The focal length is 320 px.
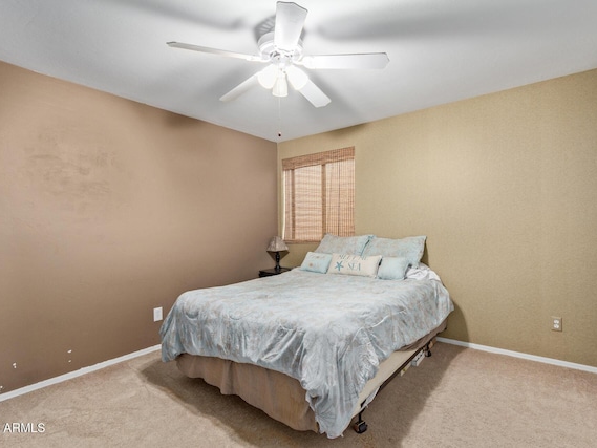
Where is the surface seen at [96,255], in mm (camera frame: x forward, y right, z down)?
(2867, -1801, 280)

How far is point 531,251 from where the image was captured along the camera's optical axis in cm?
279

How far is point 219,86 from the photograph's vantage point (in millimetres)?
2804

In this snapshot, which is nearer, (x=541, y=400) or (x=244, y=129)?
(x=541, y=400)

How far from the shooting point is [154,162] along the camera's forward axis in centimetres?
330

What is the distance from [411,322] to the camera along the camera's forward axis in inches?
92.1

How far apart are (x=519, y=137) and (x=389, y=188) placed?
4.33ft

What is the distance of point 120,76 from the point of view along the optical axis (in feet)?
8.61

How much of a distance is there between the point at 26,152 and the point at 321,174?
3009 millimetres

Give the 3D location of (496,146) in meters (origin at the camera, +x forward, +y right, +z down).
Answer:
(2.97, 1.90, -0.74)

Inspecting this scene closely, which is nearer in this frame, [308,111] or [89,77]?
[89,77]

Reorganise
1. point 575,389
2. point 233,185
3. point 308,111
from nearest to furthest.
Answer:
point 575,389 < point 308,111 < point 233,185

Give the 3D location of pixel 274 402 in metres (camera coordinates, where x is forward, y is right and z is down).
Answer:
(1.82, -0.14, 1.02)

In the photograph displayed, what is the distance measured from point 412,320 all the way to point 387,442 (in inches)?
34.0

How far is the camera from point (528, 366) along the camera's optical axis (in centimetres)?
265

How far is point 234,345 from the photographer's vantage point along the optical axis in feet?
6.48

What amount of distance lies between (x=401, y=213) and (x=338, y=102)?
1409mm

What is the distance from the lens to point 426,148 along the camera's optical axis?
3.39m

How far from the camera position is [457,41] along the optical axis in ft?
7.02

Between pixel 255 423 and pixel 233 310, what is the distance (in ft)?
2.28

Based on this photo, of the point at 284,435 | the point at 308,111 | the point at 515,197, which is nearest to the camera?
the point at 284,435

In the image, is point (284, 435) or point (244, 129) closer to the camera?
point (284, 435)

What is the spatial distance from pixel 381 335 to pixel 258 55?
2135 mm
